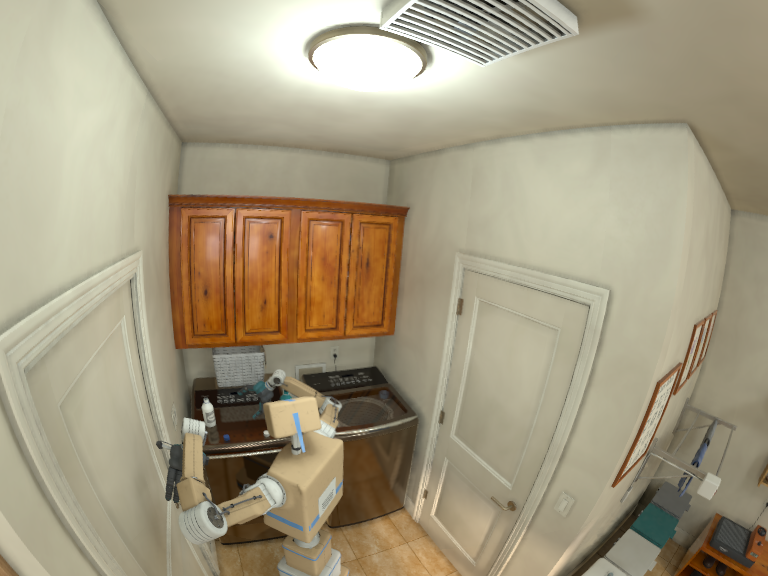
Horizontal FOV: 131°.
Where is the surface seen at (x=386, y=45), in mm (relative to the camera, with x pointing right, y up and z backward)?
(6, 597, -677)

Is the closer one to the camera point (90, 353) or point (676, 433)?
point (90, 353)

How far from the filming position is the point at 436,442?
2.100 m

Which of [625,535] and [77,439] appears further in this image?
[625,535]

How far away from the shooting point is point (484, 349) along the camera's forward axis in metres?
1.718

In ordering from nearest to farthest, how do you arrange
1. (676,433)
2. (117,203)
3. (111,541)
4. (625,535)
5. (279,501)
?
(111,541), (117,203), (279,501), (625,535), (676,433)

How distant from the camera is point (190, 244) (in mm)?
1807

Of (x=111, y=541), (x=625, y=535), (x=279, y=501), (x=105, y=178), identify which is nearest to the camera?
(x=111, y=541)

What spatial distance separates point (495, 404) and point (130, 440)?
1659mm

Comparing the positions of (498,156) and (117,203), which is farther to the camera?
(498,156)

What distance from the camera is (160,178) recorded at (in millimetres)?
1395

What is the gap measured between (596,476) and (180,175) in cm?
291.5

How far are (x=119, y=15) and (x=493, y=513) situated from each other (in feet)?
8.466

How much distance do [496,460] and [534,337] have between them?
0.739m

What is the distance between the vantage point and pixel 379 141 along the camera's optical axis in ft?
6.399

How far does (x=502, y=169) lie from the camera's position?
5.079ft

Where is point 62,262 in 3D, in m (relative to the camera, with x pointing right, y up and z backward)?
(-0.672, 0.053, -0.472)

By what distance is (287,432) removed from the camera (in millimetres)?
1054

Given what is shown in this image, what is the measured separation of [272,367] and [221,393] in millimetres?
541

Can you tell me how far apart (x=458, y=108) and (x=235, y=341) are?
1.883 m

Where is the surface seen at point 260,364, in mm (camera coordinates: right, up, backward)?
(-879, -544, -2238)

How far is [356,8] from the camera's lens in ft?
1.834

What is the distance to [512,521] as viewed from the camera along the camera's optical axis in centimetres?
142.8
